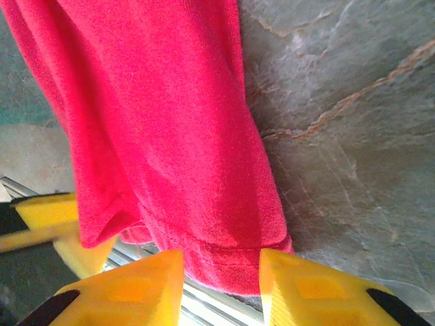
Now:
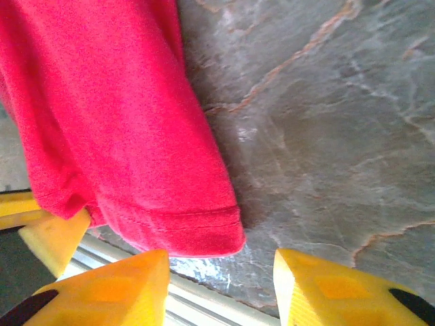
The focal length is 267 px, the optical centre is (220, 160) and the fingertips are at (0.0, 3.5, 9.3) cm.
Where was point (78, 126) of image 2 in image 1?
[132, 148]
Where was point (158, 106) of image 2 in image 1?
[214, 131]
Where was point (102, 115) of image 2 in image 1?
[158, 139]
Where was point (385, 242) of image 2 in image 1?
out of view
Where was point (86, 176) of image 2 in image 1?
[136, 195]
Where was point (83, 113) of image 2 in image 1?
[137, 135]
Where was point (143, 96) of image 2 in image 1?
[199, 119]
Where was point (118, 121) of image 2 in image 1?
[174, 145]
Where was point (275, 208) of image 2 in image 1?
[340, 239]
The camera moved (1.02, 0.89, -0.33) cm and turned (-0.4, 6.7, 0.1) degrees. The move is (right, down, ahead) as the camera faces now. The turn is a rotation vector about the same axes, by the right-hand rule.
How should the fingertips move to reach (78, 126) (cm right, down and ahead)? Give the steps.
Match in image 1: (132, 148)
Lens distortion: small
Without the rotation = (132, 148) rotated by (0.4, -6.7, -0.1) degrees = (96, 146)
Disparity in y = 146 - 126 = 20 px
Pixels from centre = 146 - 160 = -14 px
Depth = (focal length * move down - pixels from centre * move ahead) / disparity = (267 * 0.89 - (-14) * (-0.33)) / 20 = (237.63 - 4.62) / 20 = 233.01 / 20 = 11.7 cm
Right of the camera = (x - centre x) * depth / focal length = (78 - 220) * 11.7 / 267 = -6.2 cm
Down from the camera = (y - centre y) * depth / focal length = (126 - 160) * 11.7 / 267 = -1.5 cm
From the fingertips = (right, down, depth) - fingertips = (-6.2, -1.5, 11.7) - (0.0, 3.5, 9.3) = (-6.2, -5.0, 2.4) cm
Is that point where the fingertips would close? no
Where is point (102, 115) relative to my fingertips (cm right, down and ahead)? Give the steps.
Match in image 1: (158, 139)
Lens distortion: small
Without the rotation = (158, 139) rotated by (0.4, -6.7, -0.1) degrees = (124, 136)
Disparity in x = 124 - 102 = 22 px
Pixels from centre = 124 - 220 = -96 px
Depth = (focal length * move right - pixels from centre * move ahead) / disparity = (267 * 1.02 - (-96) * (-0.33)) / 22 = (272.34 - 31.68) / 22 = 240.66 / 22 = 10.9 cm
Right of the camera = (x - centre x) * depth / focal length = (102 - 220) * 10.9 / 267 = -4.8 cm
Down from the camera = (y - centre y) * depth / focal length = (115 - 160) * 10.9 / 267 = -1.8 cm
From the fingertips = (right, down, depth) - fingertips = (-4.8, -1.8, 10.9) - (0.0, 3.5, 9.3) = (-4.8, -5.3, 1.6) cm
Is that point where the fingertips would close? no
